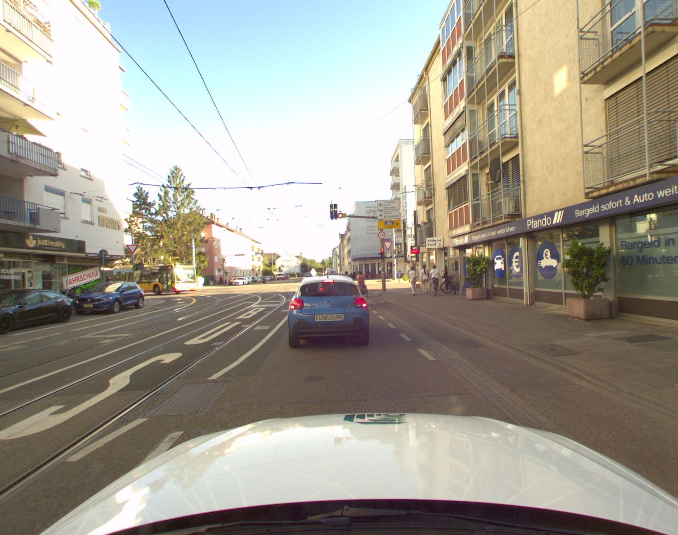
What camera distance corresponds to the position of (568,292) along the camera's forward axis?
34.1 ft

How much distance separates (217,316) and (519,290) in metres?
11.3

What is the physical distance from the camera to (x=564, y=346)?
6260 mm

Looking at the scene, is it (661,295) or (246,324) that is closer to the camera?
(661,295)

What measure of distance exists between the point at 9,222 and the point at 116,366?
14.5 m

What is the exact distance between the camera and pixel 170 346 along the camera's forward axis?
872 centimetres

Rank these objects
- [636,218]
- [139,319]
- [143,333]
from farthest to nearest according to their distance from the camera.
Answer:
[139,319] → [143,333] → [636,218]

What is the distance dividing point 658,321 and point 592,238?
9.02 ft

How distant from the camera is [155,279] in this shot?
38207 mm

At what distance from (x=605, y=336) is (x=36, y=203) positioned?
25.0 meters

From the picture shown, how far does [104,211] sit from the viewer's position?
86.9ft

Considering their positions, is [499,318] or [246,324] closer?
[499,318]

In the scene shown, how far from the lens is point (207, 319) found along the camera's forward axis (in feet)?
45.1

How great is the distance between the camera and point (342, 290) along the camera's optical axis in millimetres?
7748

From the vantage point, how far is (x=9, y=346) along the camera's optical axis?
1027cm

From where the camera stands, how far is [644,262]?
777cm

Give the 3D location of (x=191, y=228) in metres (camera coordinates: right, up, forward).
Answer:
(-23.73, 6.33, 64.06)

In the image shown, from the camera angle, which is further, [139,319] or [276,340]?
[139,319]

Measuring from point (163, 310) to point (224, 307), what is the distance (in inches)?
114

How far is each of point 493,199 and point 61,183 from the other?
23.1m

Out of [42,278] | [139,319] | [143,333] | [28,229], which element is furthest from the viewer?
[42,278]

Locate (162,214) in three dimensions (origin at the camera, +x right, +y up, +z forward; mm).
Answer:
(-27522, 8183, 62131)

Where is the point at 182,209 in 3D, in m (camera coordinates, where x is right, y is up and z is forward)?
(-24.79, 9.20, 63.12)
